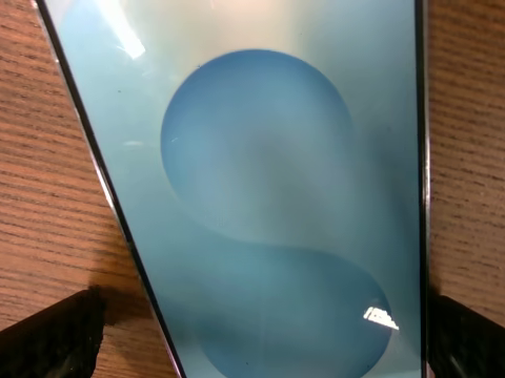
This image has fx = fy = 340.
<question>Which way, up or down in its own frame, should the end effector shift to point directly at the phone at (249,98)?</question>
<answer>up</answer>
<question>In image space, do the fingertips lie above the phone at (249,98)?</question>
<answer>no</answer>
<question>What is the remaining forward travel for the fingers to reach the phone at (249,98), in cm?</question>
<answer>0.6</answer>
